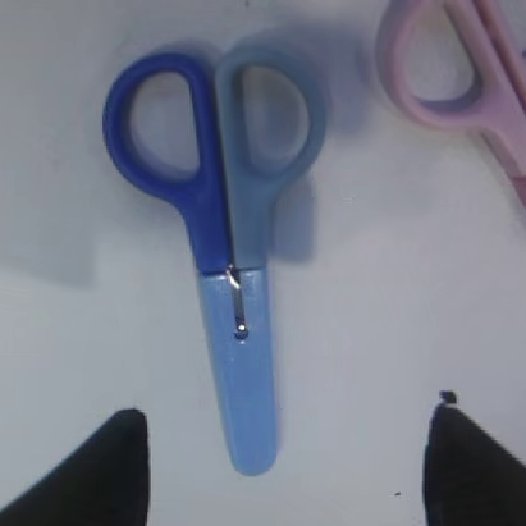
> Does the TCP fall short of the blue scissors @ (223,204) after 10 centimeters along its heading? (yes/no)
No.
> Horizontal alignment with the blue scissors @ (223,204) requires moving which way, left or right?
Left.
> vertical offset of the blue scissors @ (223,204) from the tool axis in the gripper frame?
Up by 3.8 centimeters.
